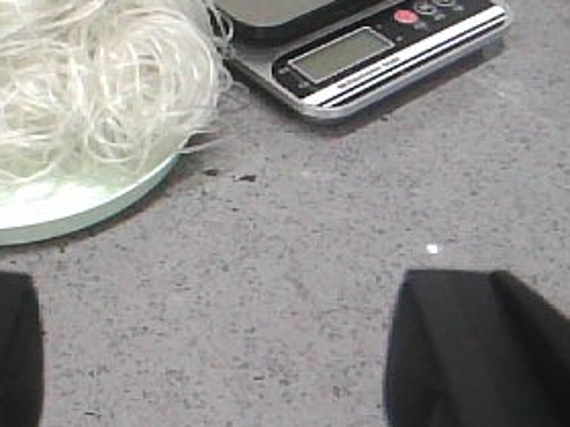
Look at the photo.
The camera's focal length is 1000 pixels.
* **depth of the surface at (29, 97):** 42 cm
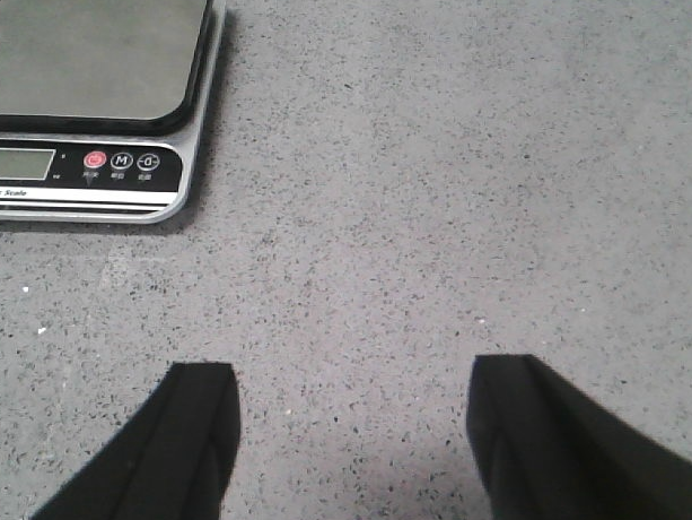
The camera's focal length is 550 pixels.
* **depth of the surface at (460, 49):** 40 cm
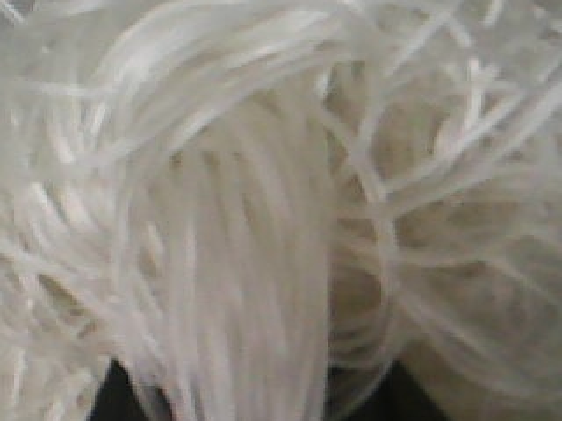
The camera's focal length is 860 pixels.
* **depth of the surface at (487, 81):** 12 cm
